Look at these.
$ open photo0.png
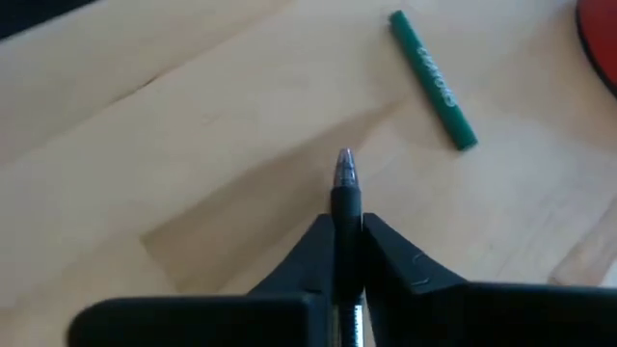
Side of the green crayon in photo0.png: right.
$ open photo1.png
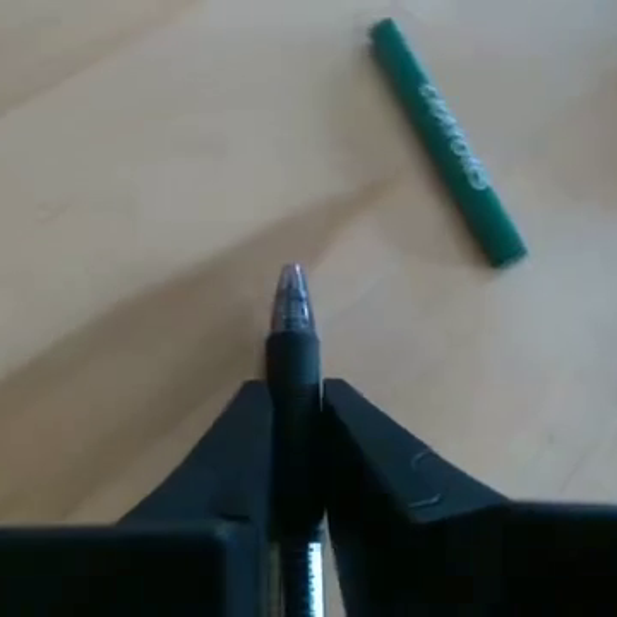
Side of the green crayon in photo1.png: right.
